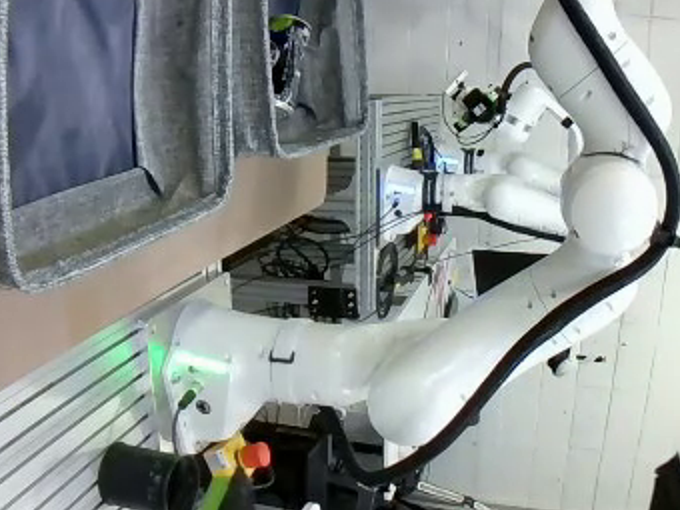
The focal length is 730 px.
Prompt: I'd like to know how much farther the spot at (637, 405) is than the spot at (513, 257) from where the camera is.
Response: roughly 64.3 cm

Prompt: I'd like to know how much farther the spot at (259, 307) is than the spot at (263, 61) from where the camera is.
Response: roughly 155.4 cm

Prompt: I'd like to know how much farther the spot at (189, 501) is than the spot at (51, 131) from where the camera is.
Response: roughly 35.1 cm

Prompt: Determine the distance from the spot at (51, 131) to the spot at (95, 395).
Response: roughly 41.9 cm

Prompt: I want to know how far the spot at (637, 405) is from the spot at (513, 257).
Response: roughly 132.0 cm

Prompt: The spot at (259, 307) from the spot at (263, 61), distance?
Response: roughly 160.1 cm

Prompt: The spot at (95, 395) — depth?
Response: roughly 82.1 cm

